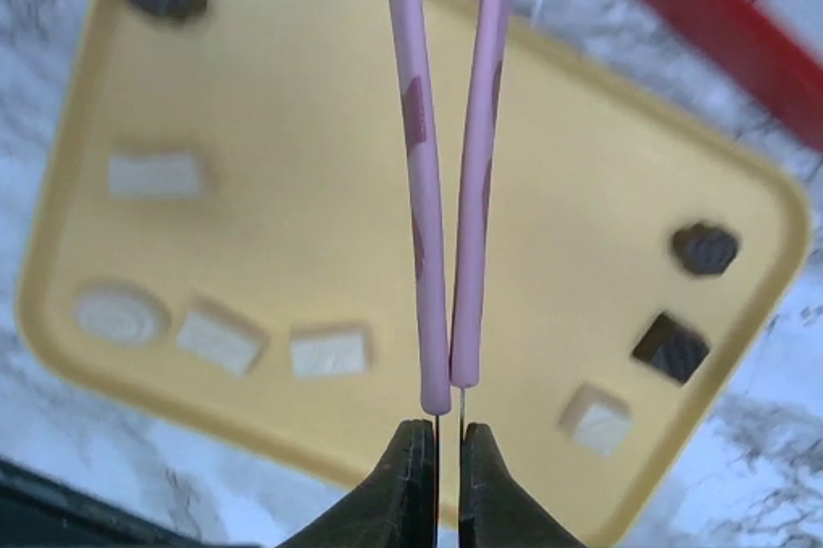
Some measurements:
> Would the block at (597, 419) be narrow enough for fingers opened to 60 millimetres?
yes
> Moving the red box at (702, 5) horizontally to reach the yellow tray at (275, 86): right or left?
left
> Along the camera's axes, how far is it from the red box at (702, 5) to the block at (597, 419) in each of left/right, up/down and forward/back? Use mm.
20 millimetres left, then 151 millimetres down, then 85 millimetres forward
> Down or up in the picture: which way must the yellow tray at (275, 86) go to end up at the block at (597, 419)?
down
